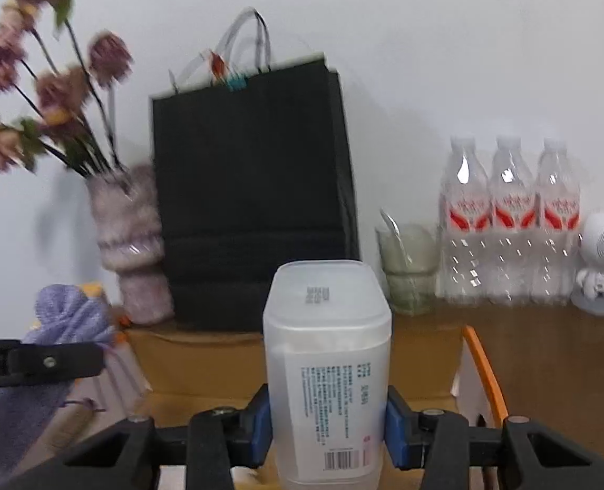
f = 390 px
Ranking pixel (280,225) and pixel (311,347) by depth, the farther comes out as pixel (280,225).
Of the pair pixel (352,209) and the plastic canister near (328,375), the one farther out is pixel (352,209).
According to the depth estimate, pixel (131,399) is 348 millimeters from the camera.
